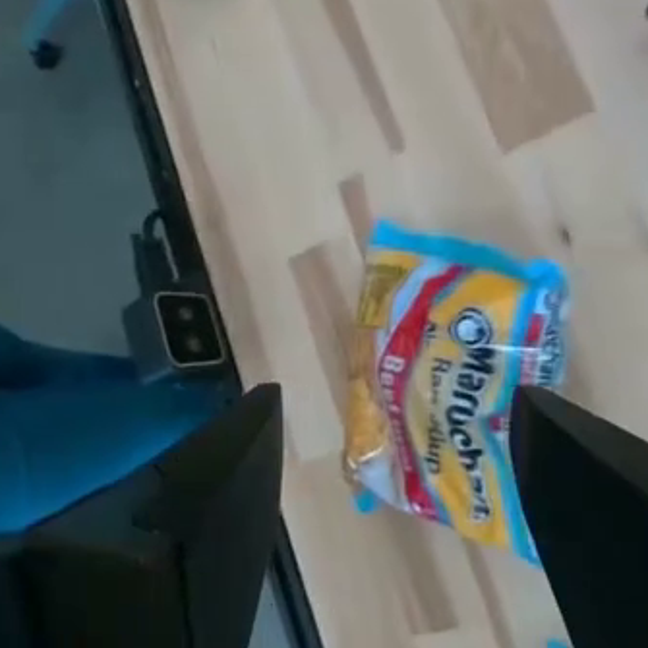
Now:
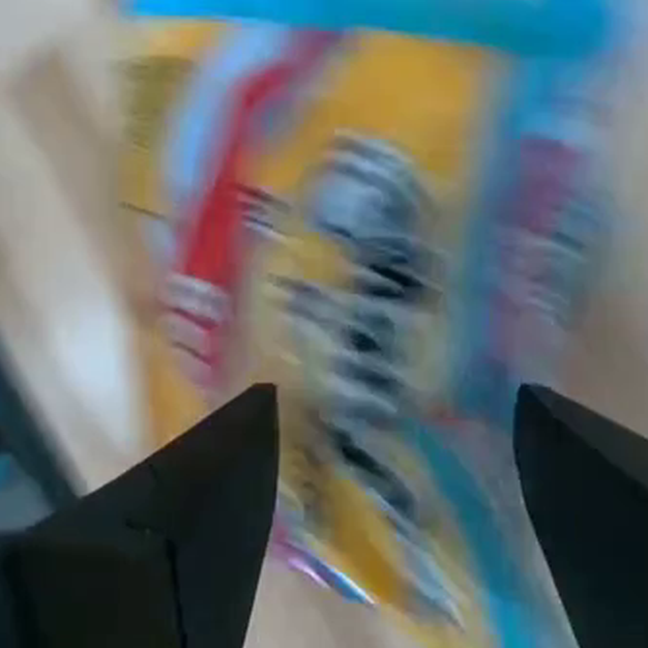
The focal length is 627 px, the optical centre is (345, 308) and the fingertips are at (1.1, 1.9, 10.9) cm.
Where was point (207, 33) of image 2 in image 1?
[413, 259]
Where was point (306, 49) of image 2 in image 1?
[454, 271]
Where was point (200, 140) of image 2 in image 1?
[407, 300]
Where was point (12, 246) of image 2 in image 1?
[272, 340]
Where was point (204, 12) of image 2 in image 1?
[409, 249]
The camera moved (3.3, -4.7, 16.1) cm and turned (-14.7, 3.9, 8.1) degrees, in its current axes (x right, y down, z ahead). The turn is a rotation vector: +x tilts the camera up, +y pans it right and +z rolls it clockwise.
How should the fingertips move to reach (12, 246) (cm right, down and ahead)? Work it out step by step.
Same point in image 1: (272, 340)
Lens distortion: small
Corrected for the turn = (272, 340) rotated by (14.7, -3.9, -8.1) degrees = (220, 191)
Parallax in x = 220 - 12 = 208 px
Pixels from centre = 220 - 345 = -125 px
Depth = (focal length * move right - pixels from centre * move ahead) / parallax = (627 * 3.3 - (-125) * 16.1) / 208 = (2069.1 - (-2012.5)) / 208 = 4081.6 / 208 = 19.6 cm
Right of the camera = (x - centre x) * depth / focal length = (12 - 345) * 19.6 / 627 = -10.4 cm
Down from the camera = (y - centre y) * depth / focal length = (246 - 308) * 19.6 / 627 = -1.9 cm
Offset = (right, down, depth) - fingertips = (-10.4, -1.9, 19.6) - (1.1, 1.9, 10.9) = (-11.5, -3.8, 8.7) cm
If I closed now, would that point be between the fingertips? no
